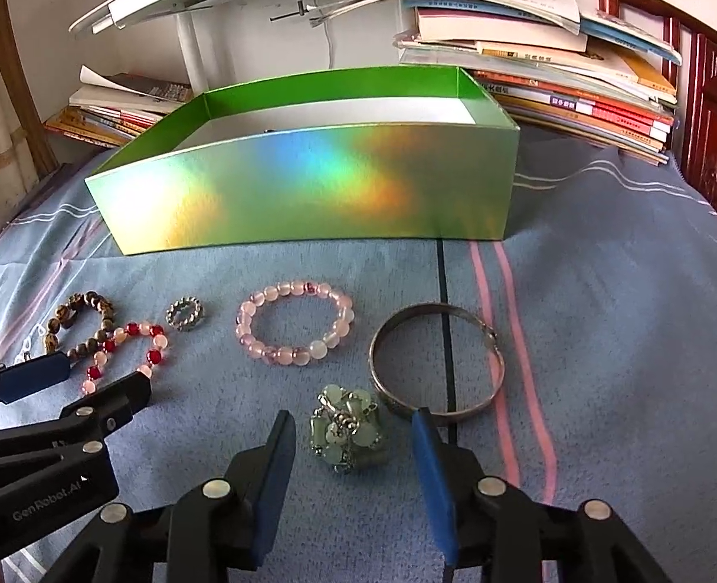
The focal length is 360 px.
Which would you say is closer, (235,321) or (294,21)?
(235,321)

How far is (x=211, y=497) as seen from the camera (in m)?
0.066

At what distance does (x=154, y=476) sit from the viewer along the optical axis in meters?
0.121

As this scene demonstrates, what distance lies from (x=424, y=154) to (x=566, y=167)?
0.585 ft

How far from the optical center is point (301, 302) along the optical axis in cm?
18.7

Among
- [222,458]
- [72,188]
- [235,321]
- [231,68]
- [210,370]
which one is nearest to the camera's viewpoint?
[222,458]

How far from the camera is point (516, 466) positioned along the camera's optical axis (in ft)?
0.374

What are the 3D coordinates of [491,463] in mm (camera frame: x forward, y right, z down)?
(117, 49, 62)

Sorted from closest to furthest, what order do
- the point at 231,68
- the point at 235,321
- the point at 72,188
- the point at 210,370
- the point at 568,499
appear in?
the point at 568,499 < the point at 210,370 < the point at 235,321 < the point at 72,188 < the point at 231,68

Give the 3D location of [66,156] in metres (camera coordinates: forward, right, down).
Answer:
(0.495, -0.557, -0.279)

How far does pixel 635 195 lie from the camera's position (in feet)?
0.795

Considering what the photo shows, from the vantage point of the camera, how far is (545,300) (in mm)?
172

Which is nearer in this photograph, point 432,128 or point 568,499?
point 568,499

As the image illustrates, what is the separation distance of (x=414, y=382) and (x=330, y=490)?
0.056m

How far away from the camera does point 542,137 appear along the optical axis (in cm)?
31.3

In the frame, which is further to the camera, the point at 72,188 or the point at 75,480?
the point at 72,188

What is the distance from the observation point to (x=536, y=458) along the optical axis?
11.5cm

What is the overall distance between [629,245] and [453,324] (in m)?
0.153

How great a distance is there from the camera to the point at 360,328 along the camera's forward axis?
0.171m

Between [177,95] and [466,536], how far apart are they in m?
0.677

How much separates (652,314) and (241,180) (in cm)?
24.8

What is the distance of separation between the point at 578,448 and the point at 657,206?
0.830 feet

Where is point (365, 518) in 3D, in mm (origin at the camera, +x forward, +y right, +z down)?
(107, 3, 78)
